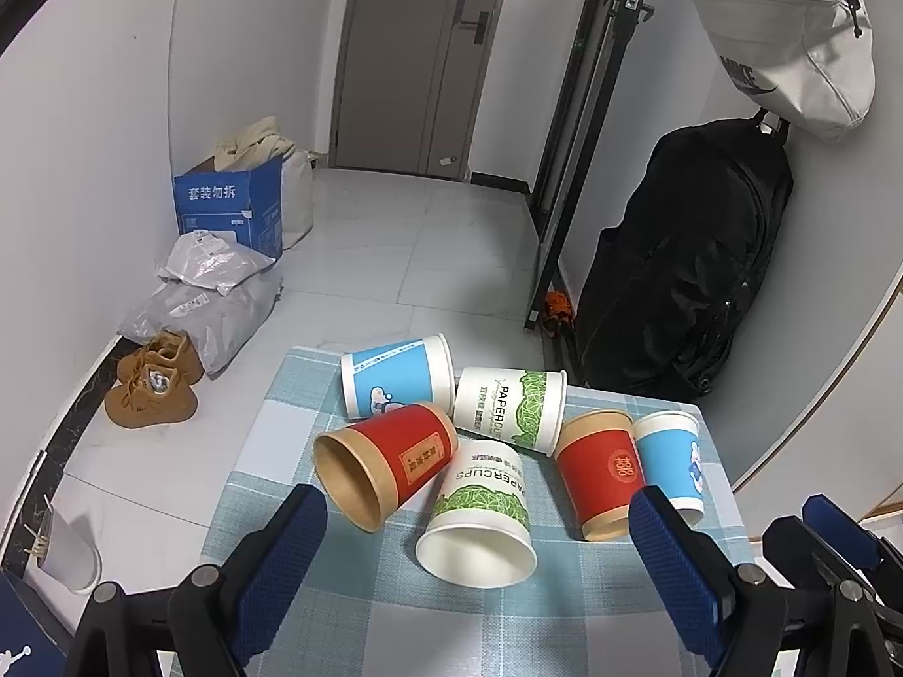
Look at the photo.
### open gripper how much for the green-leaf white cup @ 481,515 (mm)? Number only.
56

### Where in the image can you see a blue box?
229,207

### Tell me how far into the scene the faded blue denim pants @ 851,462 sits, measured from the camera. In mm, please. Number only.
faded blue denim pants not found

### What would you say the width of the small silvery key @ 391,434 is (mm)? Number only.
not in the image

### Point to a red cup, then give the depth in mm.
599,472, 254 millimetres

